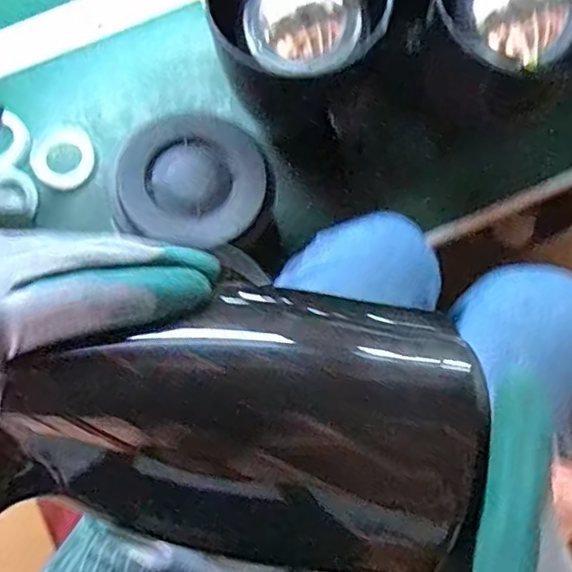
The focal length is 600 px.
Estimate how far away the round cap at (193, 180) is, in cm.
44.6
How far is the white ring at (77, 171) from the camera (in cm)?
57.7
